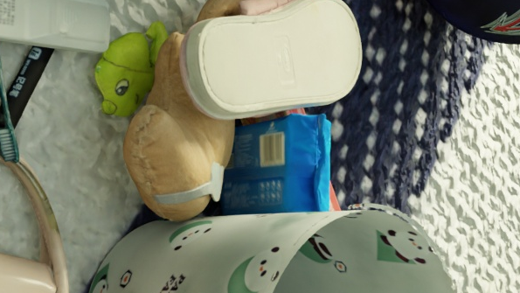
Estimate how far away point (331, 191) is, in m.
0.81
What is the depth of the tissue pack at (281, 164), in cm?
75.8
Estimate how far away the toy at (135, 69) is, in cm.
74.5
